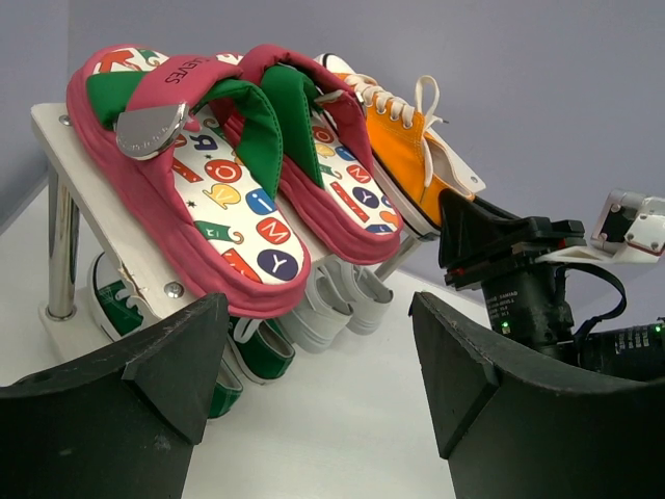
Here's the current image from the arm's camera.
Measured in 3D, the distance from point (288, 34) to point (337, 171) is three hundred fifty-five millimetres.
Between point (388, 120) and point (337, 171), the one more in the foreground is point (337, 171).
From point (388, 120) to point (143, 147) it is two hundred fifty-three millimetres.
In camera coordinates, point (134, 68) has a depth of three hundred five millimetres.
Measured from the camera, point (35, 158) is six hundred thirty-seven millimetres away.
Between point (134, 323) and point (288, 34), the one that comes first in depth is point (134, 323).
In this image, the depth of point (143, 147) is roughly two hundred twenty-eight millimetres.
